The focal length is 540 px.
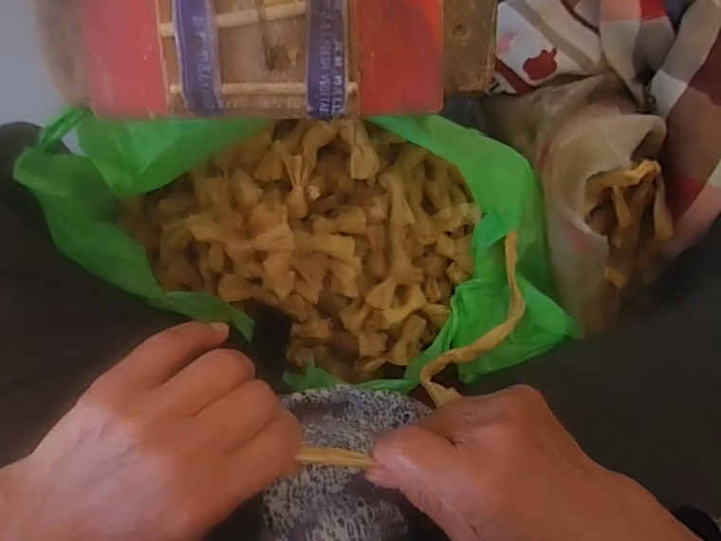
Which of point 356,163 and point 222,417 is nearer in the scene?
point 222,417

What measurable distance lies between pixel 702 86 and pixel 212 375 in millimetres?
586

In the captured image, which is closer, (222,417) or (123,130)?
(222,417)

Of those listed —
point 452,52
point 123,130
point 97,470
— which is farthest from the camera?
point 123,130

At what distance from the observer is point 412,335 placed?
1.641 ft

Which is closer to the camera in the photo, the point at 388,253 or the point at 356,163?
the point at 356,163

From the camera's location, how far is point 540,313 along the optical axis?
1.608 ft

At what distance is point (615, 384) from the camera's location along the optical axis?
0.639 m

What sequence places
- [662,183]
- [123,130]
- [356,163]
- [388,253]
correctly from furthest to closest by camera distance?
1. [662,183]
2. [388,253]
3. [356,163]
4. [123,130]

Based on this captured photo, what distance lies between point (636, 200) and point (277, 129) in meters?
0.409

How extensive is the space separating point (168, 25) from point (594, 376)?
61.5 cm

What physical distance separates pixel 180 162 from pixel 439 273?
0.244m

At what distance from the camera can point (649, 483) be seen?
60.1 cm

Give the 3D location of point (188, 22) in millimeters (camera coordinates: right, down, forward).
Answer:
(-74, -107, 236)

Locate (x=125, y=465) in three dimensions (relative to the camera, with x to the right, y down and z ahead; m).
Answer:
(-0.096, 0.080, 0.227)

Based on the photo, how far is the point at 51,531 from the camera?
0.232m

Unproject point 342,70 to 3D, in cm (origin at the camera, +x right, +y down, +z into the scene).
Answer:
(-0.8, -8.8, 23.8)

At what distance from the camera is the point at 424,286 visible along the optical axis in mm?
501

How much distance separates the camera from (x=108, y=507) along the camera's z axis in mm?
229

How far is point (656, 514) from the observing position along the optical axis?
0.259 m

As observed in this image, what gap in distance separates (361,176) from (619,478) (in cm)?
28.4

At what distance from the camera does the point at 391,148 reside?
1.562 feet

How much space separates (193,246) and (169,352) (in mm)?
239
